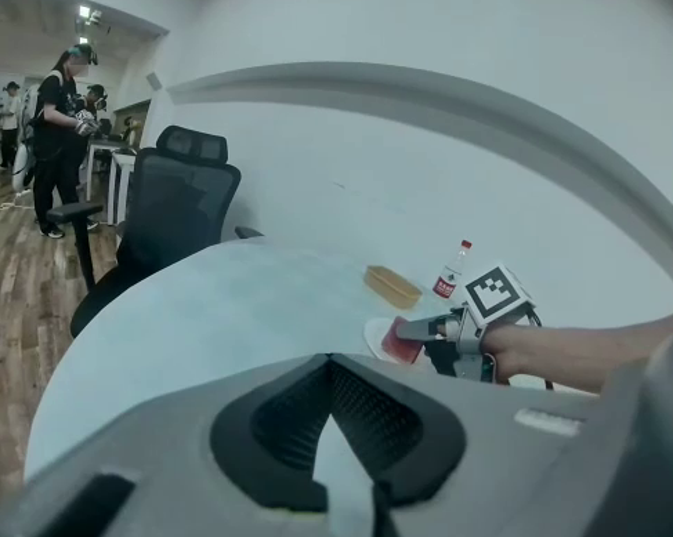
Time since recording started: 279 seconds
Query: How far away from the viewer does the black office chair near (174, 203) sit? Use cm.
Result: The black office chair near (174, 203) sits 79.2 cm from the camera.
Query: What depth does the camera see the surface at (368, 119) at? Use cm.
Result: Seen from the camera, the surface at (368, 119) lies at a depth of 80.1 cm.
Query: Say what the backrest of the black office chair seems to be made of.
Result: The backrest seems to be made of black mesh fabric.
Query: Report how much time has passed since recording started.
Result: 279 seconds have passed since recording started.
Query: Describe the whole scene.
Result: A pale table with a rounded edge sits beside a white wall, and a hand-worn gripper reaches in from the right towards a reddish item on a white plate. A tan container and a red-capped bottle are nearby, with a black office chair at the left. In the background, people stand in a room with a wood-look floor.
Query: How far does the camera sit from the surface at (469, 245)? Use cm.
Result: The distance from the camera to the surface at (469, 245) is 60.8 cm.
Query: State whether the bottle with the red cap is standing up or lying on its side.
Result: The bottle is standing upright.
